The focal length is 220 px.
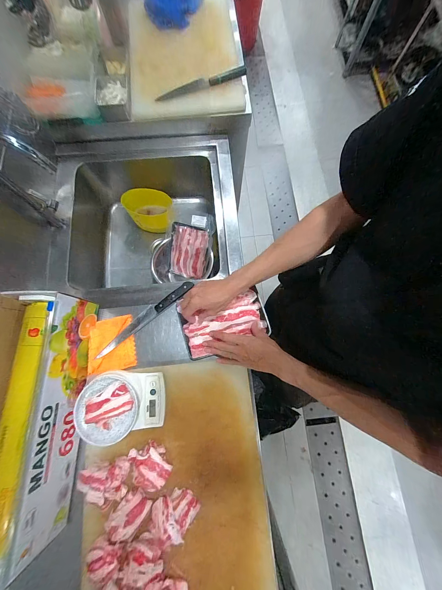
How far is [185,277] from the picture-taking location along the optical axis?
0.956m

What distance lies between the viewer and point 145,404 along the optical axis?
51.3 cm

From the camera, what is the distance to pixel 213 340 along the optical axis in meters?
0.554

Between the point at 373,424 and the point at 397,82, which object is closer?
the point at 373,424

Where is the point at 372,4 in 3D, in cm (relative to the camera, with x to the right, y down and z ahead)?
(109.1, -208.9, 157.2)

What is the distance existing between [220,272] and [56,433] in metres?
0.558

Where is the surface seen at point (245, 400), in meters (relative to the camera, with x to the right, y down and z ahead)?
(0.061, 0.262, 0.541)

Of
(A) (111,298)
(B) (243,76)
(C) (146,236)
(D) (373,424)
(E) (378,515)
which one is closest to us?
(D) (373,424)

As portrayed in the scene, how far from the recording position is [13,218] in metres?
0.688

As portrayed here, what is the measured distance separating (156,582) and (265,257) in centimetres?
67.1

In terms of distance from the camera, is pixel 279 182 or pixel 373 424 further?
pixel 279 182

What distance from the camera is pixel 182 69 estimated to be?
0.834 metres

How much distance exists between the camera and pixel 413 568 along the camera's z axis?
43.32 inches

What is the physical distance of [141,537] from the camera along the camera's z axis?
1.488 ft

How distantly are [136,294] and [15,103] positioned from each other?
0.579 meters

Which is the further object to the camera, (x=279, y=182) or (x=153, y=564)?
(x=279, y=182)

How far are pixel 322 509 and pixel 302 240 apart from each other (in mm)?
1490

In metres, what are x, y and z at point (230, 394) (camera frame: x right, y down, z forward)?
(0.025, 0.248, 0.546)

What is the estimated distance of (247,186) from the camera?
159.7 centimetres

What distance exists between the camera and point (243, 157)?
930 mm

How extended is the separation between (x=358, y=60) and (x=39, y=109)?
2.330 meters

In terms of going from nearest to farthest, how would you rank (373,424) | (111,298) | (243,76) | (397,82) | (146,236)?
(373,424)
(111,298)
(243,76)
(146,236)
(397,82)

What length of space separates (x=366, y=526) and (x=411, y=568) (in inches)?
10.24
